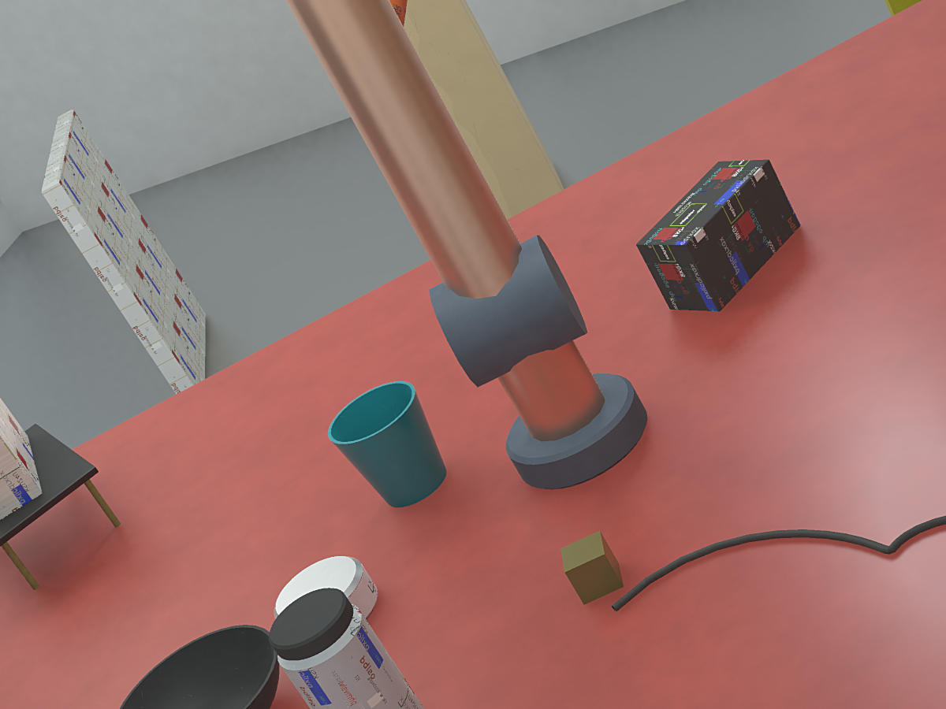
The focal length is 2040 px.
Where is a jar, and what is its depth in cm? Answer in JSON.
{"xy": [337, 655], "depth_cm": 146.2}
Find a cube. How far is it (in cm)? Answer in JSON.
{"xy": [591, 567], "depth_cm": 154.2}
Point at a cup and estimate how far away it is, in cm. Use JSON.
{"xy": [390, 443], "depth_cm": 177.6}
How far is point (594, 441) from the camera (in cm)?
168.8
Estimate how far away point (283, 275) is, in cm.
469.9
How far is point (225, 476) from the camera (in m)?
2.052
